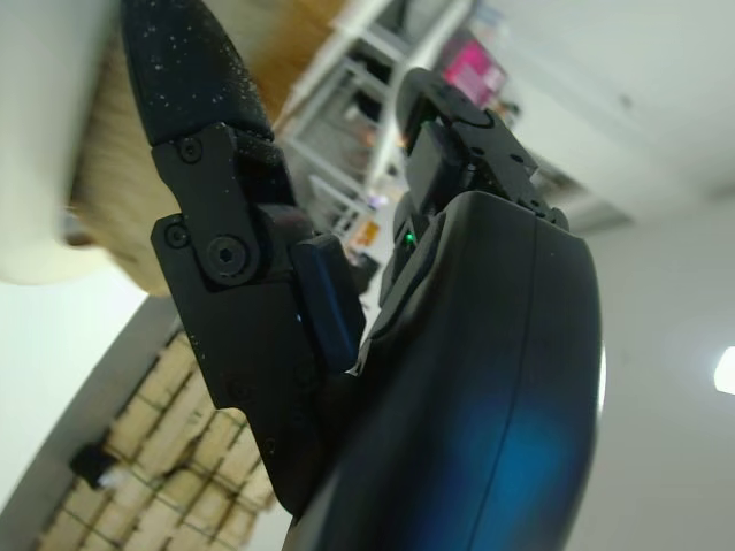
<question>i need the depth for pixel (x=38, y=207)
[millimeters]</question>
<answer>95 mm.</answer>
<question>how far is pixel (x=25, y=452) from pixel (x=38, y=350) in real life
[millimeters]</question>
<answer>229 mm.</answer>
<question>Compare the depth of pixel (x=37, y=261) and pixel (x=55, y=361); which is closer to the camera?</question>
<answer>Pixel (x=37, y=261).</answer>
